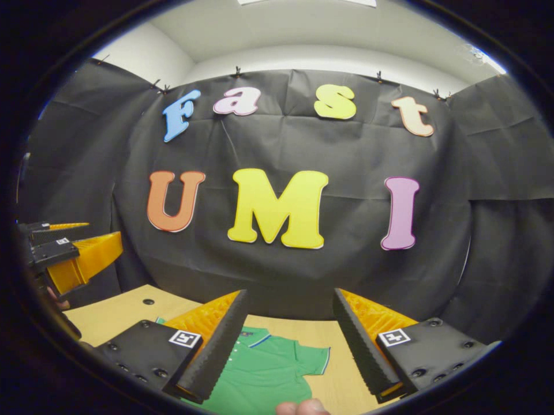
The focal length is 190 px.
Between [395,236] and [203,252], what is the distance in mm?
721

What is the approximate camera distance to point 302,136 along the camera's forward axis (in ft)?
2.27

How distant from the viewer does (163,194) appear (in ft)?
2.26

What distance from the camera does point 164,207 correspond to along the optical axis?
68.4 centimetres

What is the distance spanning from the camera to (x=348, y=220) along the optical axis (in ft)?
1.97

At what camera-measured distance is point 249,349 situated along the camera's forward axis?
1.262ft

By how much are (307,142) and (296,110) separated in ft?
0.69

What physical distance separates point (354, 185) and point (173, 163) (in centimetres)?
74.4

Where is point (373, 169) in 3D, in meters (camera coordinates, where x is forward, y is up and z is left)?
(0.624, 0.169, -0.363)

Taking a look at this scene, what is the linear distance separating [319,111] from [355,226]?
1.907ft

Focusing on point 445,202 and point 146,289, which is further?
point 146,289

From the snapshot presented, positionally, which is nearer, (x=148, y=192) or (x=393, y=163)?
(x=393, y=163)

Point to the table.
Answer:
[114, 314]

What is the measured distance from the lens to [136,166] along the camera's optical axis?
66.7 centimetres

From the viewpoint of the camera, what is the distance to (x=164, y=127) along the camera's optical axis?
2.426 ft

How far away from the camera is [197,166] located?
0.69 metres

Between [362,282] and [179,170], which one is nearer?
[362,282]

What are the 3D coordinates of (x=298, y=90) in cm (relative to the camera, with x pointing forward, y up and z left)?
(72.5, 64.5, -9.3)
